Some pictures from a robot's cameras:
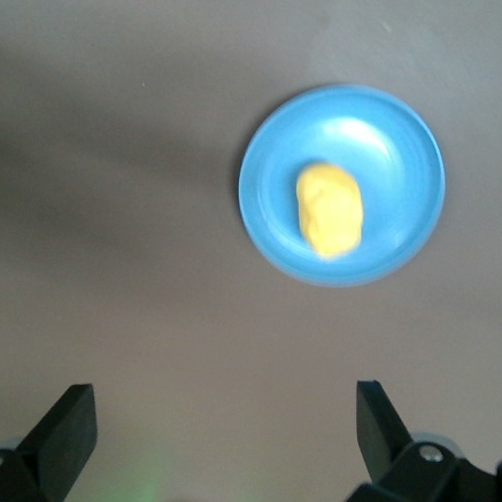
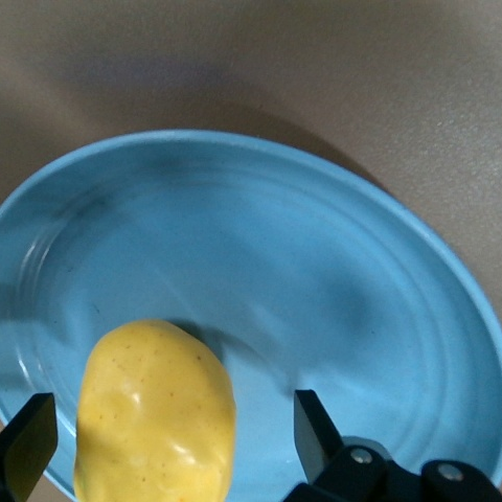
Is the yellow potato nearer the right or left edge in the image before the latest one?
right
